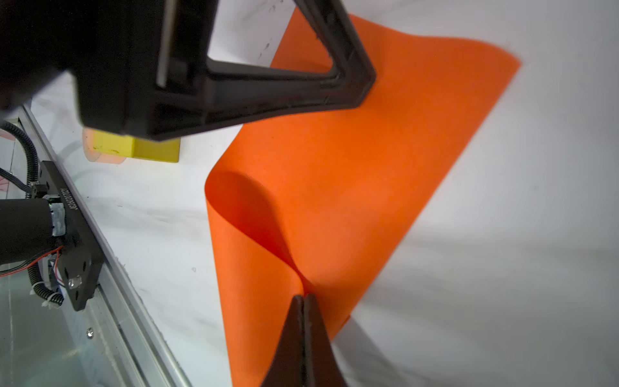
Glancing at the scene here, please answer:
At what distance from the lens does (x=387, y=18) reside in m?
0.089

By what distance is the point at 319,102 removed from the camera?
3.24 inches

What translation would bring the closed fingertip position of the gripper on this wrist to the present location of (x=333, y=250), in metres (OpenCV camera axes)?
(0.015, -0.023, 0.002)

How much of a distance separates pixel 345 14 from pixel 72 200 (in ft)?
1.122

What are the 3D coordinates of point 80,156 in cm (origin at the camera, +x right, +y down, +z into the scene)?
(-25.3, -2.8, 24.8)

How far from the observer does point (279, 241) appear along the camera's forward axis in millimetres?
107

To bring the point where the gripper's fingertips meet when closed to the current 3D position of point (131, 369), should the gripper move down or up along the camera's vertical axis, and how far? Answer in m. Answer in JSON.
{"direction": "down", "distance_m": 0.096}

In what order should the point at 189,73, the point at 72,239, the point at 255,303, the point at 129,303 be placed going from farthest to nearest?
the point at 72,239, the point at 129,303, the point at 255,303, the point at 189,73

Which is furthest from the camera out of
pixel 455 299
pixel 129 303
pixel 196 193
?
pixel 129 303

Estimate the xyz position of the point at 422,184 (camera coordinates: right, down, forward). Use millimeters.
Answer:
(46, 1, 81)

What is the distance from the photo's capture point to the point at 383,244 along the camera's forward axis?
0.288 ft

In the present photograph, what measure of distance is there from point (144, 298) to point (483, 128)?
9.33 inches

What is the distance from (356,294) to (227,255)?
2.57 inches

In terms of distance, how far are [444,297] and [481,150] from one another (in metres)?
0.050

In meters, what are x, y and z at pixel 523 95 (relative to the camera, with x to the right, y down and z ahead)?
(0.071, -0.026, 0.069)

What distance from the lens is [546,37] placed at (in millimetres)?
67

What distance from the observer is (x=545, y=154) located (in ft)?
0.217

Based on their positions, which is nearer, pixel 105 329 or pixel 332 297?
pixel 332 297

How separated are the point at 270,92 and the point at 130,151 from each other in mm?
111

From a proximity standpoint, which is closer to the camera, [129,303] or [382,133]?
[382,133]

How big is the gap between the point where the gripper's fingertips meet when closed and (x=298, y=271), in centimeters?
1.4

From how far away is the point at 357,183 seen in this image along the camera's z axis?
0.304ft

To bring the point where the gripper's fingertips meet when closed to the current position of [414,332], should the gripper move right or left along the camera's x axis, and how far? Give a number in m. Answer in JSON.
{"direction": "right", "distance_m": 0.044}

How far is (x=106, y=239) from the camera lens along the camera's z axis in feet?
0.686

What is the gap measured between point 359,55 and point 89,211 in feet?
0.992

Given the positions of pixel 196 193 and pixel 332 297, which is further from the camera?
pixel 196 193

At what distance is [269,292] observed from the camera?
0.105 m
